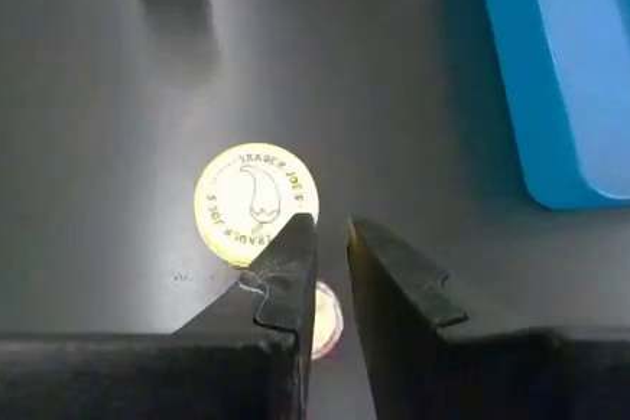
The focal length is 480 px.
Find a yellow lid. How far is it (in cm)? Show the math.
Pixel: (255, 189)
Endpoints: (199, 233), (302, 163)
Apparent size = √((302 - 199)² + (233 - 163)²) = 125 px
True size ≈ 4.9 cm
Depth = focal length × true size / apparent size = 480 × 4.9 / 125 = 18.8 cm
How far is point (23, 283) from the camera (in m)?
0.275
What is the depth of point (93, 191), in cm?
29.2
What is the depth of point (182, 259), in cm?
28.2
